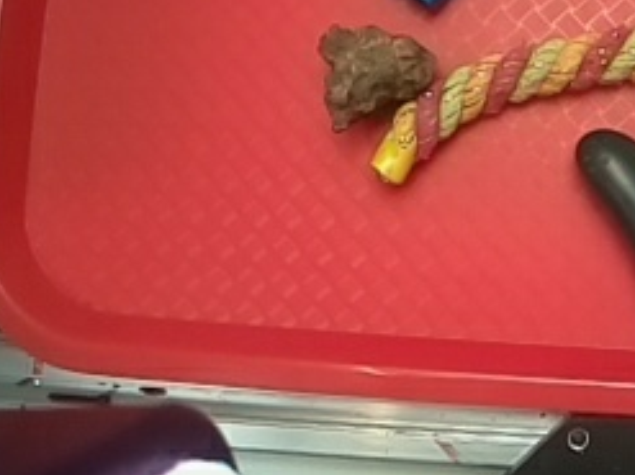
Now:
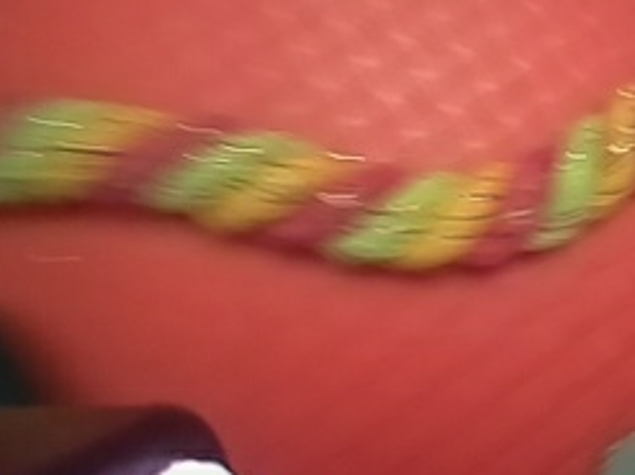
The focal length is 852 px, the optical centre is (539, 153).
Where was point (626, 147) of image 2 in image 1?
out of view
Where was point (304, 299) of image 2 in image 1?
out of view
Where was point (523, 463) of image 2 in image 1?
out of view
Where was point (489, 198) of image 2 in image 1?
out of view
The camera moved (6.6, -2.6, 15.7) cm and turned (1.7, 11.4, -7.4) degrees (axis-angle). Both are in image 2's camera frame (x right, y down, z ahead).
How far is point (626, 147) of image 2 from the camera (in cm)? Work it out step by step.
Same point in image 1: out of view, so can't triangulate
Estimated depth ≈ 17.5 cm
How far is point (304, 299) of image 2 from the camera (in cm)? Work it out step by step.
Same point in image 1: out of view, so can't triangulate
Estimated depth ≈ 16.0 cm
